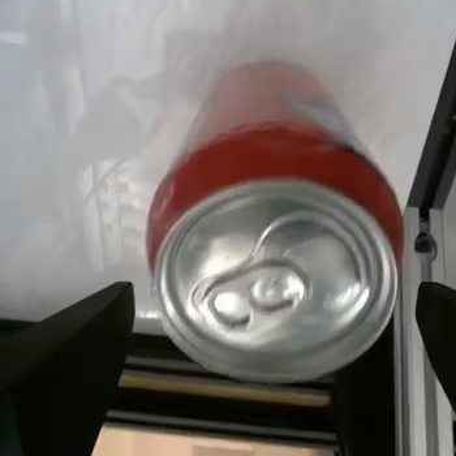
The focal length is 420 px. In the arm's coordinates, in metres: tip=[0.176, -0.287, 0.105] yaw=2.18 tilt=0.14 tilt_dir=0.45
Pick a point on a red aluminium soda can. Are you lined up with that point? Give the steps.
Red aluminium soda can: at (274, 242)
Going straight down, the gripper lands at: (271, 299)
Gap right in the picture ≈ -0.001 m
Gap up in the picture ≈ 0.018 m
Picture right, in the arm's axes = (cos(yaw), sin(yaw)) = (cos(2.18), sin(2.18)) = (-0.572, 0.820)
Picture up, in the arm's axes = (-sin(yaw), cos(yaw)) = (-0.820, -0.572)
Move = gap right × picture right + gap up × picture up = -0.001 × (-0.572, 0.820) + 0.018 × (-0.820, -0.572) = (-0.014, -0.011) m
Goal = tip + move = (0.176, -0.287) + (-0.014, -0.011) = (0.162, -0.298) m
Distance to move = √((-0.014)² + (-0.011)²) = 0.018 m
Lined up (within 0.02 m)? 0.018 < 0.02, so yes
